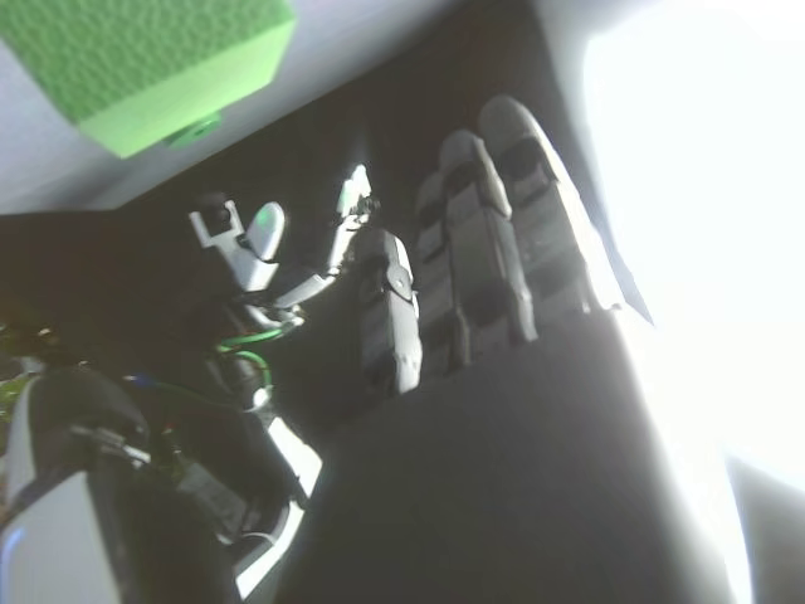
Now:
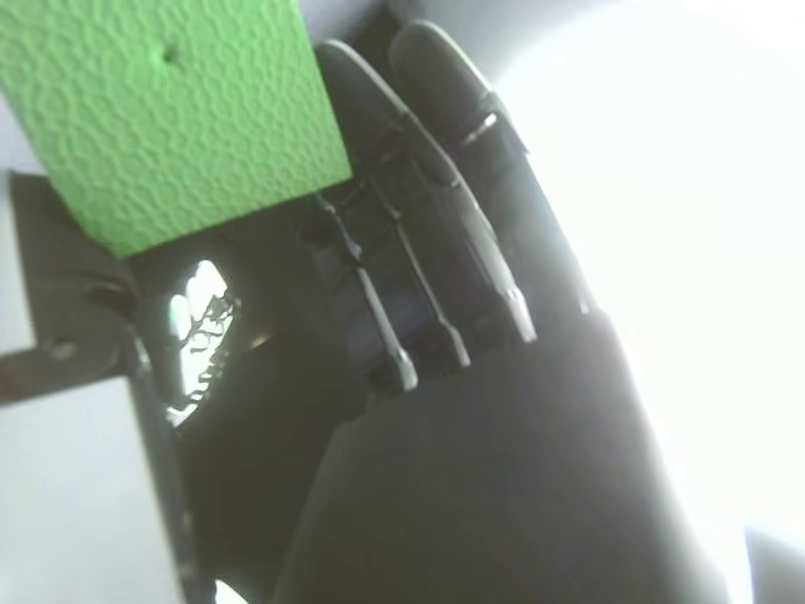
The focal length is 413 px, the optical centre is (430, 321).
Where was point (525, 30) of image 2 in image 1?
out of view
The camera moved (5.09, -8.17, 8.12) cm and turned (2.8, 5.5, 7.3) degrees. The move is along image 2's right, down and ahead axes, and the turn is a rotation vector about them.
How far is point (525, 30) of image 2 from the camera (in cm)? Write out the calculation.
Same point in image 1: out of view, so can't triangulate
Estimated depth ≈ 35.2 cm
